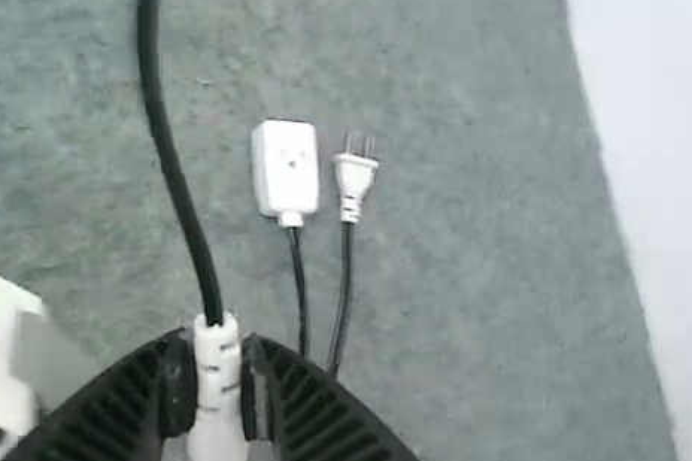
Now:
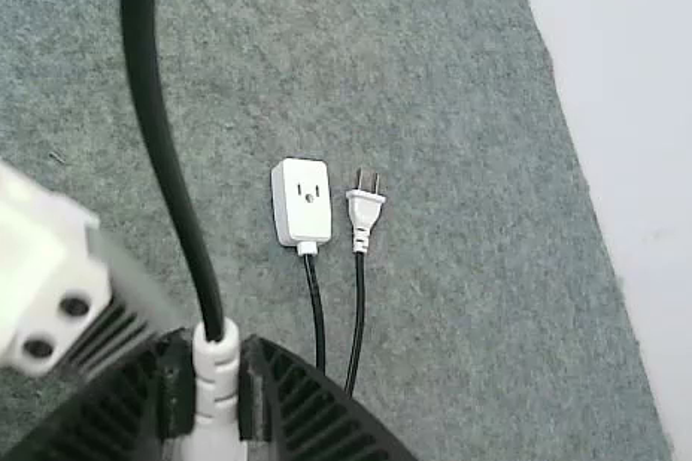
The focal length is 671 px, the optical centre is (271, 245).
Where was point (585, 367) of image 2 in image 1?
[584, 342]
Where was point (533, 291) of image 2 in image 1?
[534, 261]
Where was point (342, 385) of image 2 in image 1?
[326, 365]
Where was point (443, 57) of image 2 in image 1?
[447, 2]
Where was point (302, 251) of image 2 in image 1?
[285, 222]
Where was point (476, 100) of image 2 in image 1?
[482, 51]
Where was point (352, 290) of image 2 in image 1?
[338, 262]
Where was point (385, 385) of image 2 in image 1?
[372, 364]
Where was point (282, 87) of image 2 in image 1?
[266, 38]
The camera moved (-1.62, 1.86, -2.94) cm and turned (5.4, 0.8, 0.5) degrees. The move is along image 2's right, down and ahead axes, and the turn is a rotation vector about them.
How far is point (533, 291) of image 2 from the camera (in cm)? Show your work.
Same point in image 1: (534, 261)
Lens distortion: small
With the camera's turn undone = (534, 261) rotated by (-5.4, -0.8, -0.5) degrees = (525, 322)
Parallax in y = 322 - 291 = 31 px
Pixels from centre = 322 - 245 = 77 px
Depth = (focal length * move down - pixels from centre * move ahead) / parallax = (671 * 1.86 - 77 * (-2.94)) / 31 = (1248.06 - (-226.38)) / 31 = 1474.44 / 31 = 47.6 cm
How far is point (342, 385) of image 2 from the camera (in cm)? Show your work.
Same point in image 1: (326, 365)
Lens distortion: small
With the camera's turn undone = (326, 365) rotated by (-5.4, -0.8, -0.5) degrees = (319, 431)
Parallax in y = 431 - 385 = 46 px
Pixels from centre = 431 - 245 = 186 px
Depth = (focal length * move down - pixels from centre * move ahead) / parallax = (671 * 1.86 - 186 * (-2.94)) / 46 = (1248.06 - (-546.84)) / 46 = 1794.9 / 46 = 39.0 cm
